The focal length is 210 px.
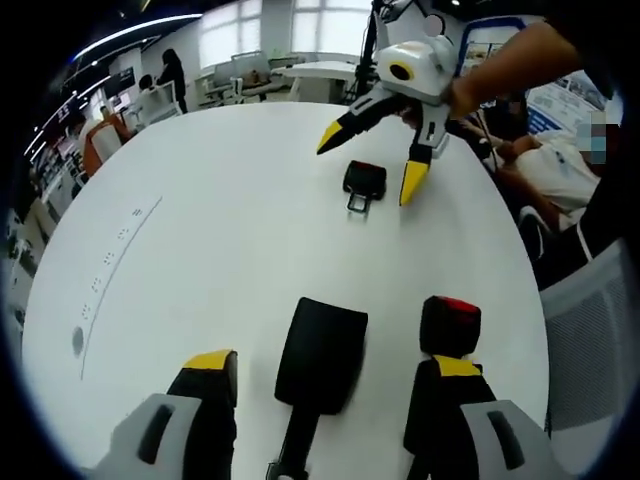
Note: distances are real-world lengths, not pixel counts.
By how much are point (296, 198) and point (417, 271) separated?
6.14 inches

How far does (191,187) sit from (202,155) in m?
0.098

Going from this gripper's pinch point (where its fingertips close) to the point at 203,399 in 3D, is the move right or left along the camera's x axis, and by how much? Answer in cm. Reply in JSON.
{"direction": "left", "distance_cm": 5.2}

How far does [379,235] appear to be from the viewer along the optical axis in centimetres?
21.9

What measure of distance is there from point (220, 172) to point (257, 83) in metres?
2.478

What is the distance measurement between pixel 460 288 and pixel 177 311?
0.909 feet

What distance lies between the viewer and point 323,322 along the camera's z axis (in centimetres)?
13.6

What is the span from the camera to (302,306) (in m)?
0.141

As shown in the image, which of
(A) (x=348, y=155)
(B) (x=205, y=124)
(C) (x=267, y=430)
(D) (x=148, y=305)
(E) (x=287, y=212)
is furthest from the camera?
(B) (x=205, y=124)

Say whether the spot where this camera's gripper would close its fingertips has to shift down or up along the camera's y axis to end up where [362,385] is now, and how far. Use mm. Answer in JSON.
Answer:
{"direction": "down", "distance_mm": 37}

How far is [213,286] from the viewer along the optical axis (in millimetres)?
170

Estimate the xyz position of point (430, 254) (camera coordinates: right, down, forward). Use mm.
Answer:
(110, -4, 212)

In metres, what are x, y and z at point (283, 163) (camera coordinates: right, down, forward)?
(-0.066, -0.137, 0.281)

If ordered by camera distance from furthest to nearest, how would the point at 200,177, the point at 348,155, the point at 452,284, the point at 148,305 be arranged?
the point at 348,155 → the point at 200,177 → the point at 452,284 → the point at 148,305

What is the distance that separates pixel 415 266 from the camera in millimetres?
202

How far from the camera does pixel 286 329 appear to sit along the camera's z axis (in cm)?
15.8

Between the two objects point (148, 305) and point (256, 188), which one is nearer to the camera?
point (148, 305)

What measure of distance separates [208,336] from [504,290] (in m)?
0.319

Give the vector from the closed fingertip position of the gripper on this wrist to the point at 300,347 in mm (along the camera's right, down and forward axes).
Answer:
(-22, -2, 11)

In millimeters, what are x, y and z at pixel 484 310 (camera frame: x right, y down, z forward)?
(166, 56, 179)

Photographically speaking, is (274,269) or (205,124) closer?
(274,269)

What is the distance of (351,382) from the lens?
5.47 inches

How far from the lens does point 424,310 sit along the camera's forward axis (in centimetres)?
16.2

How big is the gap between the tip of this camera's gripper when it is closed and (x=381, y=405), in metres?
0.065

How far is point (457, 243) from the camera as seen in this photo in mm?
227

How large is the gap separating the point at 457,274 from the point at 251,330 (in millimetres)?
210

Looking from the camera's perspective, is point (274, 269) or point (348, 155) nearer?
point (274, 269)
